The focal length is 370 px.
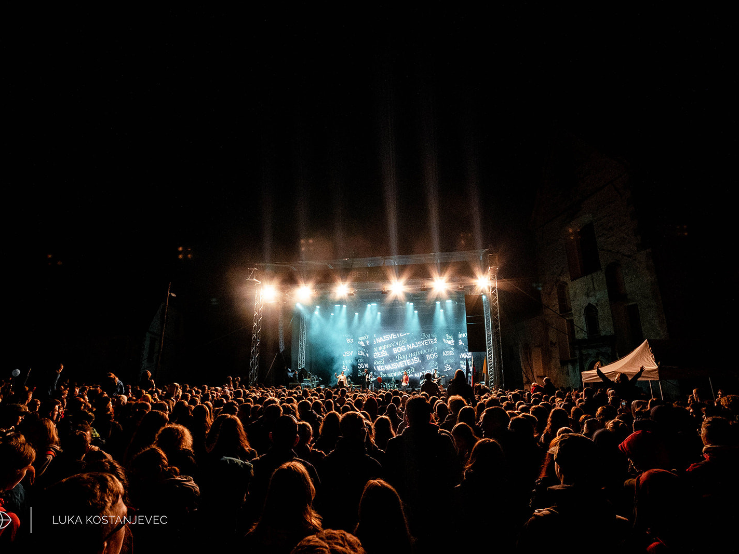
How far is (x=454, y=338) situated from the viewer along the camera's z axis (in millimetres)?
31896

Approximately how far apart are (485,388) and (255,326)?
13634 mm

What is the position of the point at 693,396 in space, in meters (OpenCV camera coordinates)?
(8.38, 3.11, 9.43)

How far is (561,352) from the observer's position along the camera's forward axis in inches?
906

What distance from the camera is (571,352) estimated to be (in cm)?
2230

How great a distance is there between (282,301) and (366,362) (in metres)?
10.1

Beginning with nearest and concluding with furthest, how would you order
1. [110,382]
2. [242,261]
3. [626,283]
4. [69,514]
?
[69,514], [110,382], [626,283], [242,261]

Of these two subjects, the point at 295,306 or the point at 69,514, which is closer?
the point at 69,514

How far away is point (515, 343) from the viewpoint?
28319 millimetres

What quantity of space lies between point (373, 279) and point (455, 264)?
4.76 metres

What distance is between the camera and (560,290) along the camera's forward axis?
24.1m

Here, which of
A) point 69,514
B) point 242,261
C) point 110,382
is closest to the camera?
point 69,514

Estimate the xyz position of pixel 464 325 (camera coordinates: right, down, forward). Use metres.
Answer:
(8.24, 4.22, 31.89)

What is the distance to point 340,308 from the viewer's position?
33.2 meters

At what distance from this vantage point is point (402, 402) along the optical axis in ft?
33.6

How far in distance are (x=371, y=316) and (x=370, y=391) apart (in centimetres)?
1976

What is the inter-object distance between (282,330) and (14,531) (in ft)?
82.0

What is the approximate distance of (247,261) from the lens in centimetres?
2242

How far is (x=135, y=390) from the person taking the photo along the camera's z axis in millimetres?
13267

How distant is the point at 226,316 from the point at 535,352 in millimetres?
22932

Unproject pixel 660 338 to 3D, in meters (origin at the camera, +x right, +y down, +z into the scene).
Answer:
(13.52, 2.85, 16.93)

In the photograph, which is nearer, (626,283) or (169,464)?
(169,464)
